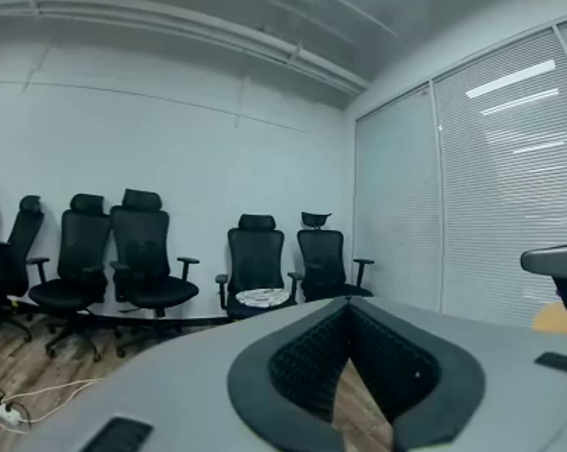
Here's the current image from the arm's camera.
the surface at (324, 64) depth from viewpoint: 178 cm.
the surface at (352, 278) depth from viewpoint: 228 cm.
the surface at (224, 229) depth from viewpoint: 208 cm.
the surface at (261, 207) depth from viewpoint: 220 cm.
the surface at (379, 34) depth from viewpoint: 179 cm.
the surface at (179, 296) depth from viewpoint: 147 cm.
